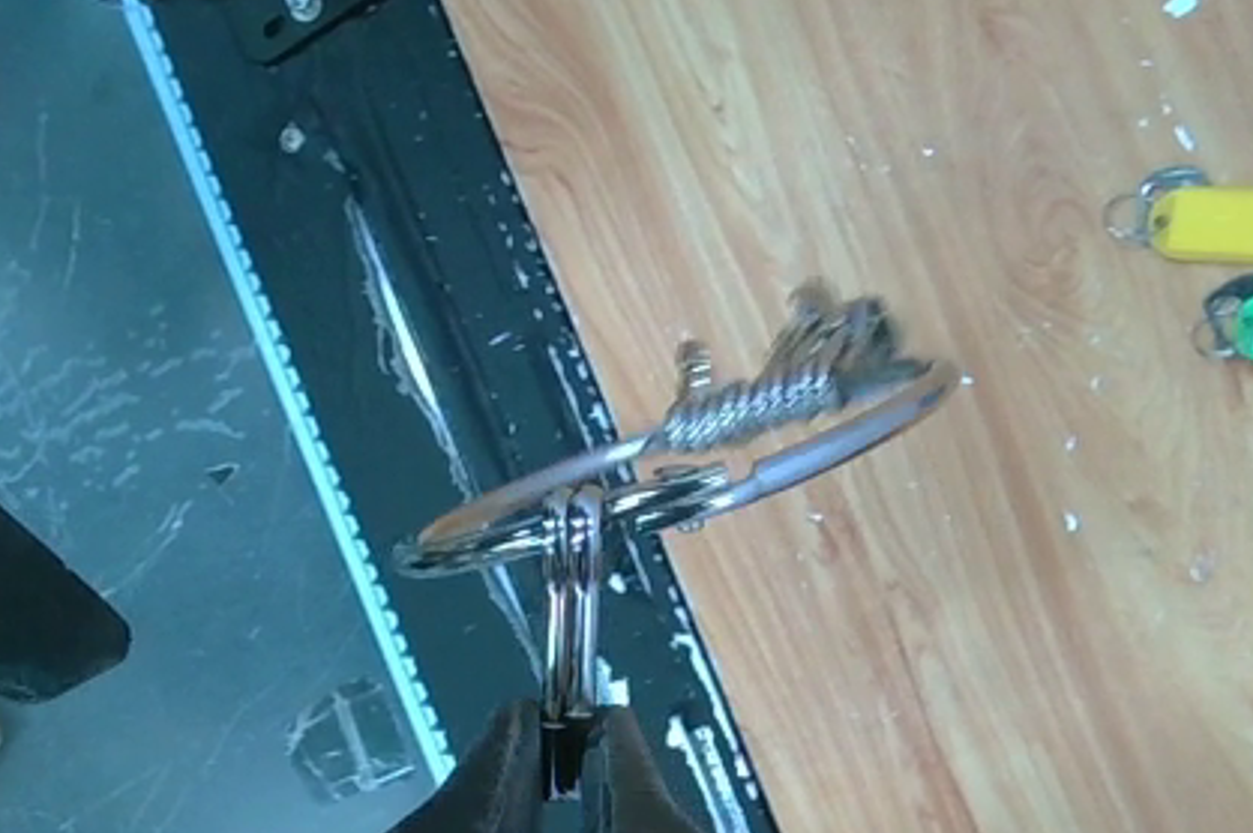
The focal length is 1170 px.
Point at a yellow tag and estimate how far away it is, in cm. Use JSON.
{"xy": [1203, 226], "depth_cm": 36.2}
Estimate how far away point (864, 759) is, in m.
0.43
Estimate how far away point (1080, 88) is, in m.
0.37
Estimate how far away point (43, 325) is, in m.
0.52
